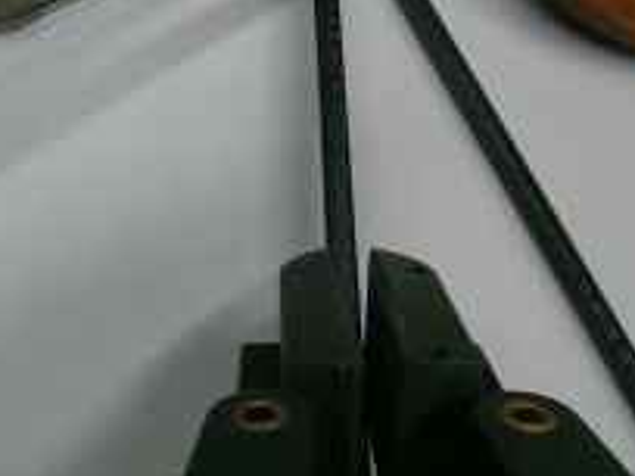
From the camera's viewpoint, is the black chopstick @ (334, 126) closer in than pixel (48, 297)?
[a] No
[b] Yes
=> a
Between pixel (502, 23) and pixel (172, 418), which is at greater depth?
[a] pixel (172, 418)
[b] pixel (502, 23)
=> b
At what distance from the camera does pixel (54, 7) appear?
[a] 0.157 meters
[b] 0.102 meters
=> a
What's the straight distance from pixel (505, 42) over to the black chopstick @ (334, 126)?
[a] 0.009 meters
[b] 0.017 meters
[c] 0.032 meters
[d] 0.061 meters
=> d
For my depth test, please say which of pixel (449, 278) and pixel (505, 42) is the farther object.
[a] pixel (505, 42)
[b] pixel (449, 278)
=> a
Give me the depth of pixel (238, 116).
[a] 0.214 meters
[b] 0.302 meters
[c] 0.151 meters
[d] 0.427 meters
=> c
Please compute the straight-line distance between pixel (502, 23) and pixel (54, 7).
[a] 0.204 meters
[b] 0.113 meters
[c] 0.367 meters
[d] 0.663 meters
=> b
